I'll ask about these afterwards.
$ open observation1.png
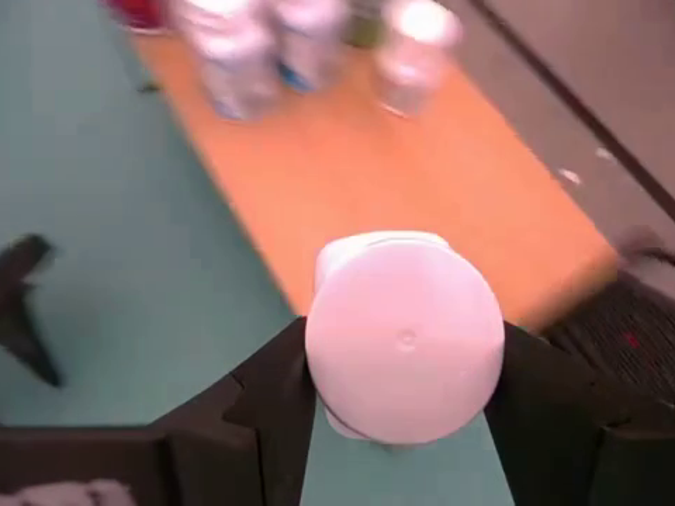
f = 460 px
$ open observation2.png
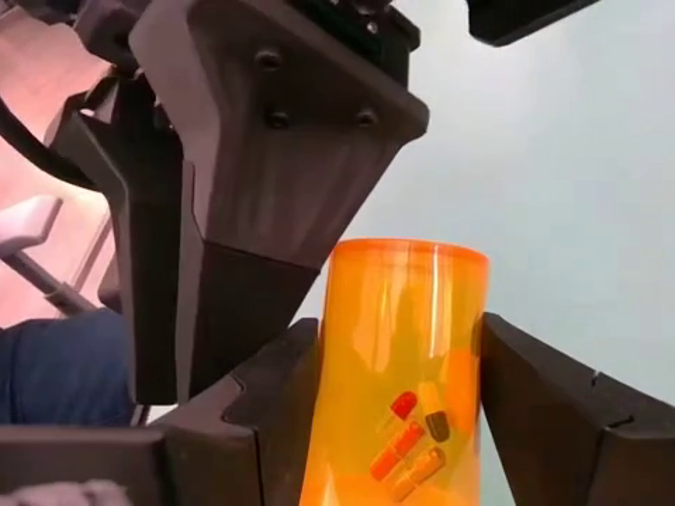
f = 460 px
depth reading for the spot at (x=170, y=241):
0.110 metres
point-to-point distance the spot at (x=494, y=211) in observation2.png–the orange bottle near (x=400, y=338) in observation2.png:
0.178 metres
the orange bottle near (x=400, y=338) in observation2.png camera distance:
0.091 metres
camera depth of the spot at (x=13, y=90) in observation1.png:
0.469 metres
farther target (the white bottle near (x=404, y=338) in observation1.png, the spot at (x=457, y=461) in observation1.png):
The spot at (x=457, y=461) in observation1.png
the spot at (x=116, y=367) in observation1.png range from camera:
0.382 metres
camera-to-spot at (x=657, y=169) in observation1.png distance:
1.621 metres
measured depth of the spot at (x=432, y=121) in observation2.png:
0.313 metres
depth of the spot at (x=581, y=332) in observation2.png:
0.192 metres
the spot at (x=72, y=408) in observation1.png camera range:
0.368 metres
